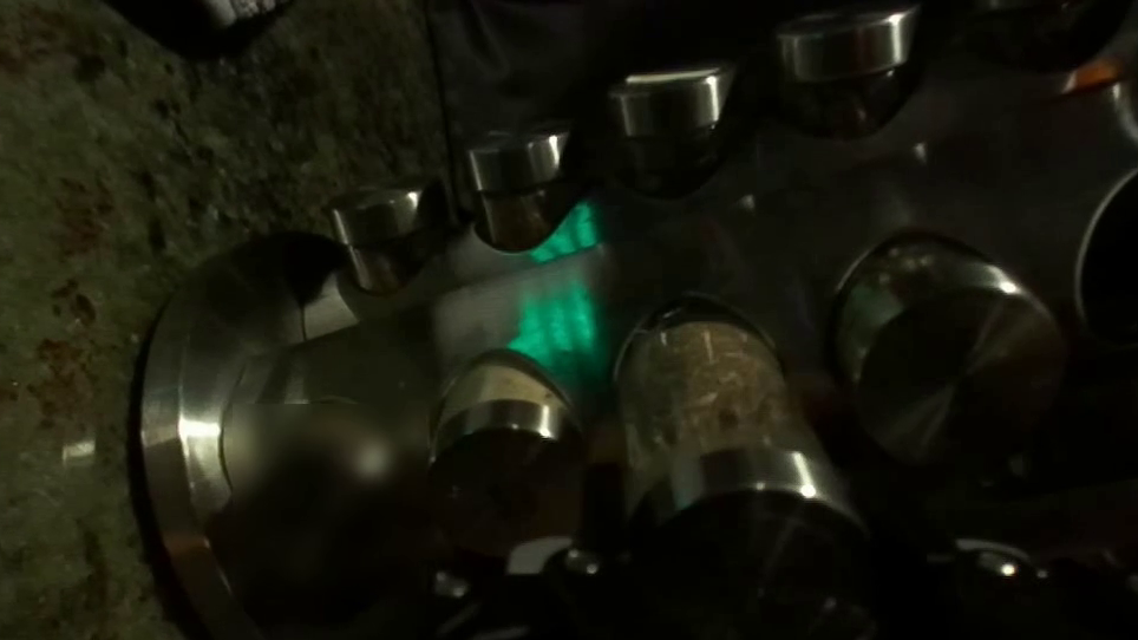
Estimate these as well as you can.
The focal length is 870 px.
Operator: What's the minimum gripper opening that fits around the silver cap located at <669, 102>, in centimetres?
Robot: 2.1 cm
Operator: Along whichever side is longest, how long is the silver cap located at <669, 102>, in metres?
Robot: 0.038 m
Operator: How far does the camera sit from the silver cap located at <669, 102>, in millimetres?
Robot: 281 mm
